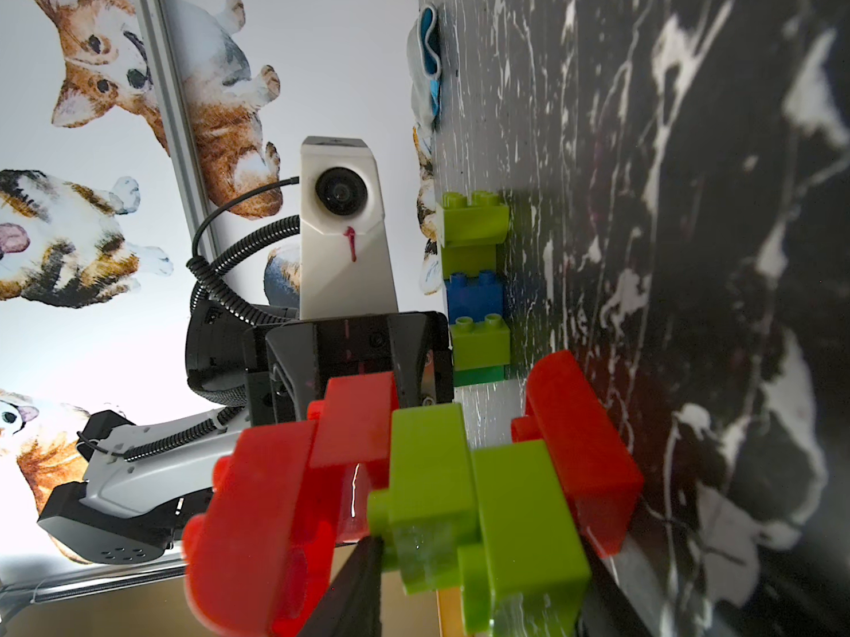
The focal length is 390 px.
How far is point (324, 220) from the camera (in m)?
0.164
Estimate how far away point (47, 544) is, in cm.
82.8
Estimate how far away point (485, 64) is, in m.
0.188
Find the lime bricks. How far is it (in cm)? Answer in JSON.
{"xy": [517, 522], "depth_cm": 7.4}
